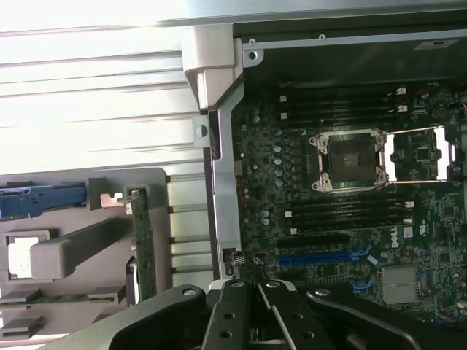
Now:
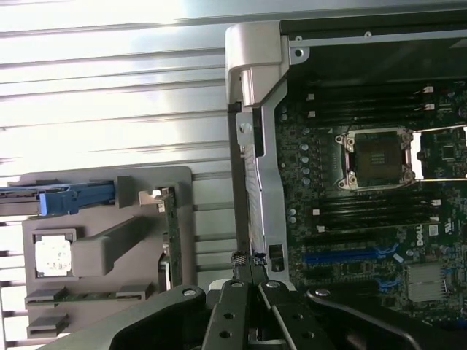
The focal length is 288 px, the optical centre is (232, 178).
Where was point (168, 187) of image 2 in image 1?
[138, 189]
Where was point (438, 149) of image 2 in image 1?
[412, 150]
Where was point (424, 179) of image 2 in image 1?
[397, 180]
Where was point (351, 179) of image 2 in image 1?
[324, 180]
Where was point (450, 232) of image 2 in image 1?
[425, 234]
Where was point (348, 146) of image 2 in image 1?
[321, 148]
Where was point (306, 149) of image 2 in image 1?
[278, 151]
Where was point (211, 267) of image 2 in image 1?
[186, 269]
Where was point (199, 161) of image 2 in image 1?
[175, 163]
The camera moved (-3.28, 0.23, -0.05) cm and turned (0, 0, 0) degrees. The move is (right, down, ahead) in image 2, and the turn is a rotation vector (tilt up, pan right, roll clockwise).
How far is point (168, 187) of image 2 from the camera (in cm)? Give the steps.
In image 1: (138, 189)
Lens distortion: small
With the camera's turn undone = (138, 189) rotated by (0, 0, 0) degrees = (138, 189)
Disparity in x = 138 − 168 = -30 px
Pixels from centre = 138 − 232 = -94 px
Depth = (focal length × move right − pixels from centre × move ahead) ÷ disparity = (288 × (-3.28) − (-94) × (-0.05)) ÷ (-30) = (-944.64 − 4.7) ÷ (-30) = -949.34 ÷ (-30) = 31.6 cm
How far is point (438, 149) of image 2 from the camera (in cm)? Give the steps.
In image 1: (412, 150)
Lens distortion: small
With the camera's turn undone = (412, 150) rotated by (0, 0, 0) degrees = (412, 150)
Disparity in x = 412 − 438 = -26 px
Pixels from centre = 412 − 232 = 180 px
Depth = (focal length × move right − pixels from centre × move ahead) ÷ disparity = (288 × (-3.28) − 180 × (-0.05)) ÷ (-26) = (-944.64 − (-9)) ÷ (-26) = -935.64 ÷ (-26) = 36.0 cm
